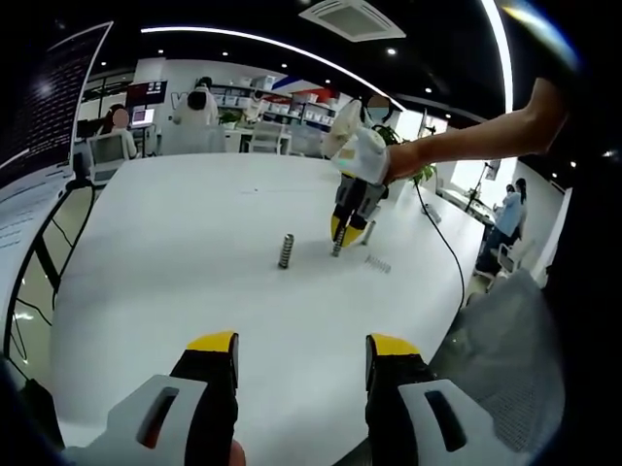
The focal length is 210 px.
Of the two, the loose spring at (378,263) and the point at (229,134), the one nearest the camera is the loose spring at (378,263).
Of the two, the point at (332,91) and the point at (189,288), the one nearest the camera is the point at (189,288).
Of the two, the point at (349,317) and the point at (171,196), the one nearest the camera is the point at (349,317).
